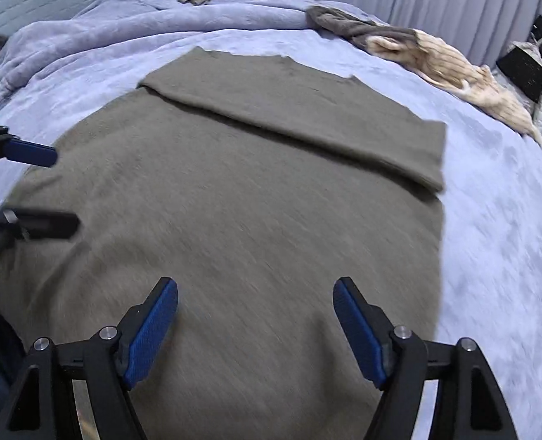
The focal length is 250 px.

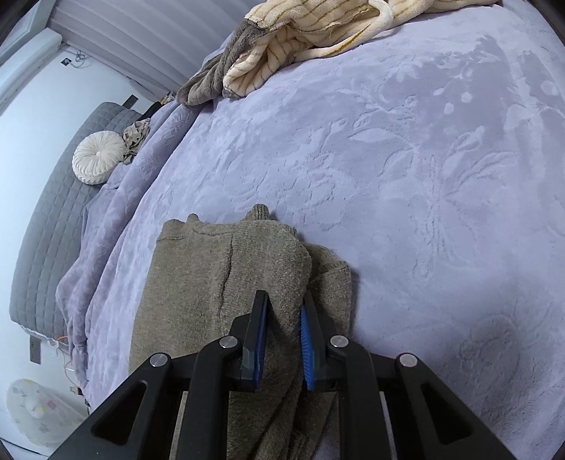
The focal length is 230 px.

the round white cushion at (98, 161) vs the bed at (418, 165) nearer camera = bed
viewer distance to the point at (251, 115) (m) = 0.257
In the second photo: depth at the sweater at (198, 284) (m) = 0.158
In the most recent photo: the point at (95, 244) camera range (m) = 0.501
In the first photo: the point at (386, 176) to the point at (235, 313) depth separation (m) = 0.085
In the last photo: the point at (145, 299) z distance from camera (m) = 0.183
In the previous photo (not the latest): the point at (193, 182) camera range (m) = 0.193
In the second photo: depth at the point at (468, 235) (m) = 0.090
